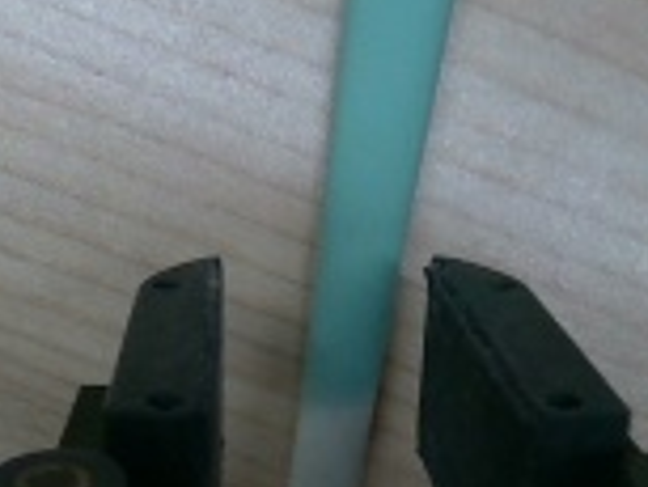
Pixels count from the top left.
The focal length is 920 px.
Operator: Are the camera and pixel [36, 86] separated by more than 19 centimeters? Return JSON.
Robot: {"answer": false}
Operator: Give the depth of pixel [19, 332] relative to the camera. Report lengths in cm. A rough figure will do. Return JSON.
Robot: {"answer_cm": 12}
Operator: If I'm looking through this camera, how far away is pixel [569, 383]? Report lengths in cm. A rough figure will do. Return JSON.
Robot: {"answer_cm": 8}
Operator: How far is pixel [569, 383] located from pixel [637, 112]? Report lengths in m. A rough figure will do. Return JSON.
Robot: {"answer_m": 0.06}
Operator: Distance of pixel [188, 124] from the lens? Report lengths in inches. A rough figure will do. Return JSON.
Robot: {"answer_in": 5}
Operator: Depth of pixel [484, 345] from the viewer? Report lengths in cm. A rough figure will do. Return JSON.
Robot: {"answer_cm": 8}
